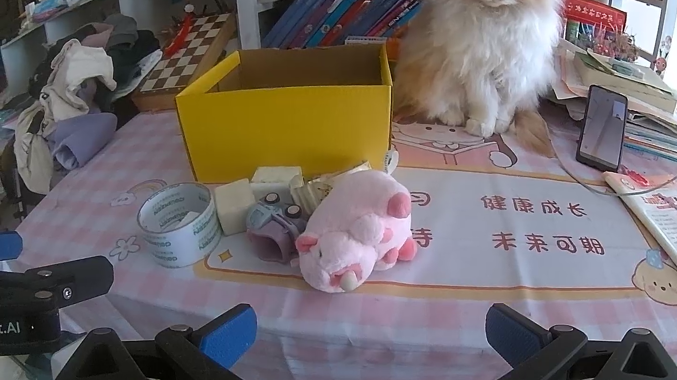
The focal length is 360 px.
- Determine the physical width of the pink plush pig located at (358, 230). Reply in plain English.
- The breadth of the pink plush pig located at (358, 230) is about 96mm.
